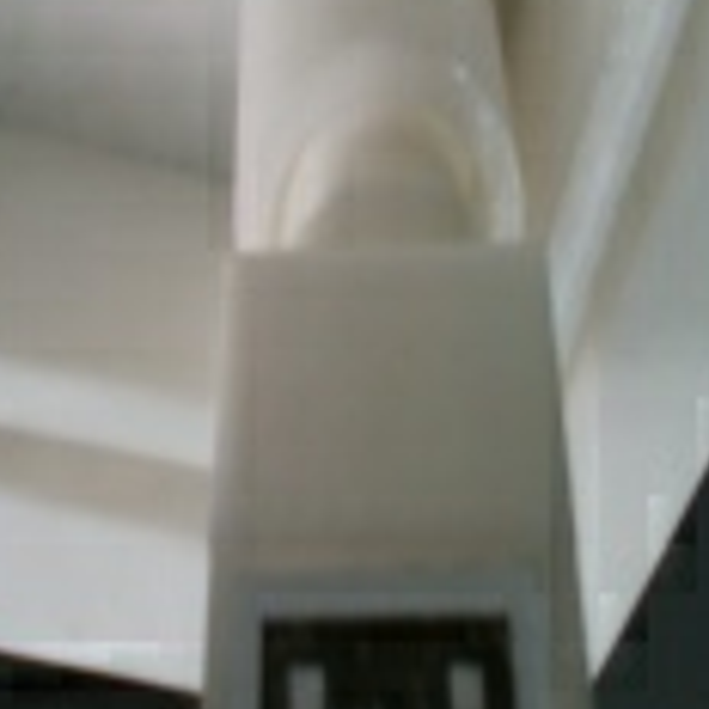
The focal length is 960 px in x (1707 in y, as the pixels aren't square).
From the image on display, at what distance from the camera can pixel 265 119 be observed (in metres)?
0.093

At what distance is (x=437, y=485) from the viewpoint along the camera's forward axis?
7.6cm

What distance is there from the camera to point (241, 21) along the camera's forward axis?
0.128 meters

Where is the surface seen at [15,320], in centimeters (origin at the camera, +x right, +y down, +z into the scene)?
(-4.3, -0.2, 12.2)

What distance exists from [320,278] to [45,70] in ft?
0.212

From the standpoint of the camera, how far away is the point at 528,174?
0.402ft

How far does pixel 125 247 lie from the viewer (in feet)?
0.430

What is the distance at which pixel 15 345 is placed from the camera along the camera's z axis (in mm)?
121

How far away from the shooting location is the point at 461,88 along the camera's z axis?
0.090 m

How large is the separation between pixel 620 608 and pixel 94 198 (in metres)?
0.081

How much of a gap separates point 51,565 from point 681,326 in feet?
0.272

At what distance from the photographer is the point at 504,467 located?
0.253 ft

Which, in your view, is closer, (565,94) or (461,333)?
(461,333)

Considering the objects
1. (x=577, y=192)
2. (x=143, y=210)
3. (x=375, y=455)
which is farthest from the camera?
(x=143, y=210)

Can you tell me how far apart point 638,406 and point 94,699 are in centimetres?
12.0

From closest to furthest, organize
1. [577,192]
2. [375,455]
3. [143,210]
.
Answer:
[375,455]
[577,192]
[143,210]

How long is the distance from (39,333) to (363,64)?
0.055 meters

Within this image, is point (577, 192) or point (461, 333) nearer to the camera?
point (461, 333)

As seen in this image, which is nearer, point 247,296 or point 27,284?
point 247,296

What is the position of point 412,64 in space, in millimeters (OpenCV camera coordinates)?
(5, -15, 89)

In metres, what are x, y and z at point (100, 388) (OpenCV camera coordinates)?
(-0.032, 0.002, 0.122)

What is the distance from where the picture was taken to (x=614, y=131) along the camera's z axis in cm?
10.8

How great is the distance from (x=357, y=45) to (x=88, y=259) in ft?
0.178
